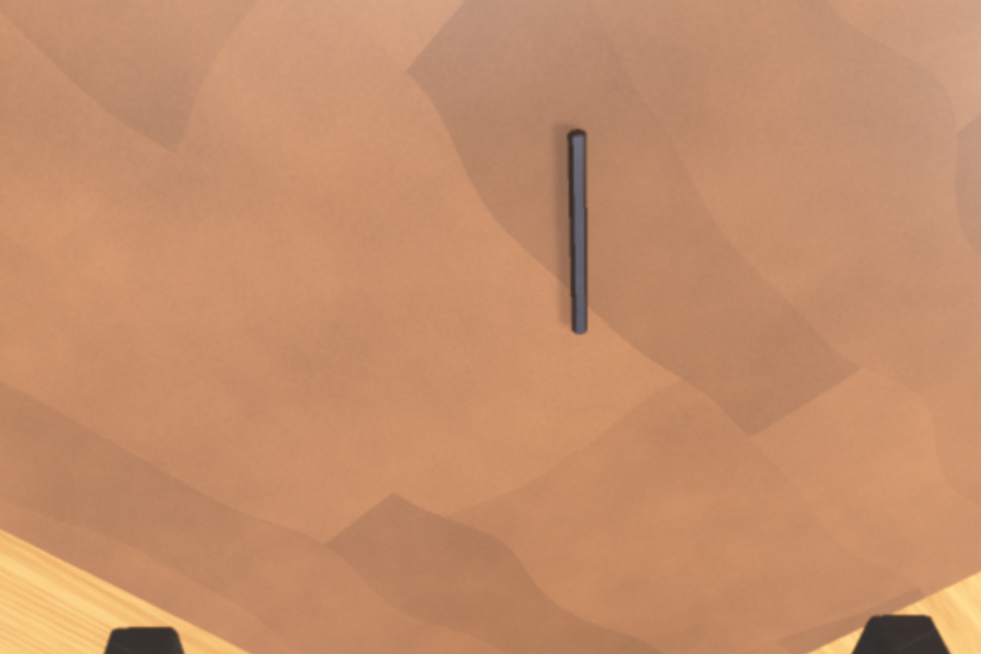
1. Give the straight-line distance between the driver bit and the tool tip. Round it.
That's about 0.09 metres.
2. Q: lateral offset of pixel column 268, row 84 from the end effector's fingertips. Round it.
For pixel column 268, row 84: 0.04 metres left.
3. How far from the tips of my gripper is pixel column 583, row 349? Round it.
approx 0.09 metres
